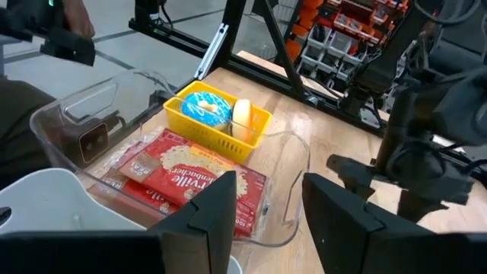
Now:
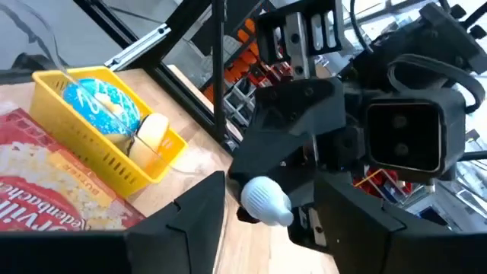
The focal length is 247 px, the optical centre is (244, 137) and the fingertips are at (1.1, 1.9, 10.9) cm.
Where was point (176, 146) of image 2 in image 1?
[263, 118]
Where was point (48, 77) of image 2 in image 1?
[170, 103]
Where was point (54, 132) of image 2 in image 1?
[186, 135]
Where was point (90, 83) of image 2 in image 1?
[192, 97]
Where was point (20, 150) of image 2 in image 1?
[176, 150]
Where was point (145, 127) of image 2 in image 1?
[236, 112]
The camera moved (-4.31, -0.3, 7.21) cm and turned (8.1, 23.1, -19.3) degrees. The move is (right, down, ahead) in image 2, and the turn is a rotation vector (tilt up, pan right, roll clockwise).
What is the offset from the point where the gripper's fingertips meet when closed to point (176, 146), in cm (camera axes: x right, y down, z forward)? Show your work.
Same point in image 1: (263, 118)
Lens distortion: small
With the camera's turn undone = (263, 118) rotated by (-8.1, -23.1, 19.3) degrees = (162, 143)
Disparity in x = 162 - 176 = -14 px
Pixels from centre = 162 - 244 = -82 px
Depth = (focal length * move right - pixels from centre * move ahead) / disparity = (247 * (-4.31) - (-82) * 7.21) / (-14) = (-1064.57 - (-591.22)) / (-14) = -473.35 / (-14) = 33.8 cm
Right of the camera = (x - centre x) * depth / focal length = (176 - 244) * 33.8 / 247 = -9.3 cm
Down from the camera = (y - centre y) * depth / focal length = (146 - 137) * 33.8 / 247 = 1.2 cm
From the fingertips = (right, down, depth) - fingertips = (-9.3, 1.2, 33.8) - (1.1, 1.9, 10.9) = (-10.4, -0.7, 22.9) cm
Between the fingers? no
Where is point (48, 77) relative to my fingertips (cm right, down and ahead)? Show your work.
Same point in image 1: (170, 103)
Lens distortion: small, but the shift is too small to rely on once the turn is undone
Estimated depth: about 23.1 cm
Right of the camera: about -18.7 cm
Down from the camera: about -5.8 cm
From the fingertips = (right, down, depth) - fingertips = (-18.7, -5.8, 23.1) - (1.1, 1.9, 10.9) = (-19.8, -7.7, 12.2) cm
Between the fingers? no
